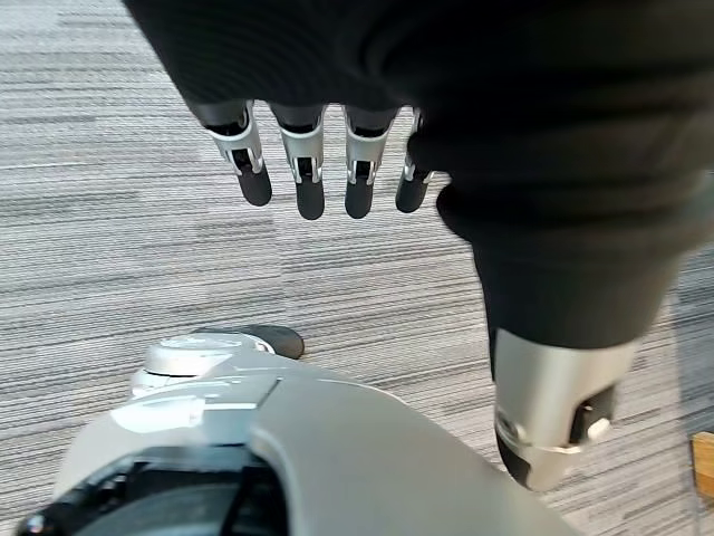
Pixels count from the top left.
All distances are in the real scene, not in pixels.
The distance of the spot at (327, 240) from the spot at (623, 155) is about 588 millimetres.
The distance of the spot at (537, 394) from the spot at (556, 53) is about 66 millimetres.
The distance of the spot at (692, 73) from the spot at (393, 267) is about 611 millimetres.
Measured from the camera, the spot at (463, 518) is 73 millimetres away.
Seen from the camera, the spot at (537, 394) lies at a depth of 80 millimetres.
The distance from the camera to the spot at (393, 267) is 653 millimetres.
